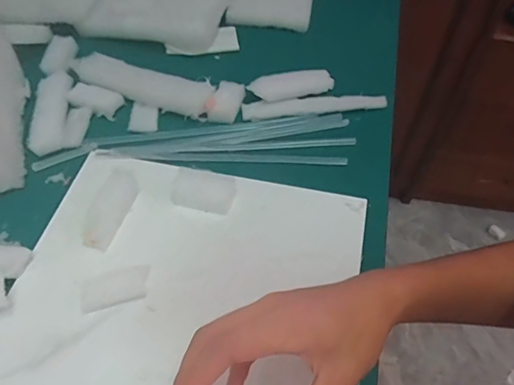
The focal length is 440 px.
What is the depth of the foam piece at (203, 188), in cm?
44.6
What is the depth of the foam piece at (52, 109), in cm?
50.2
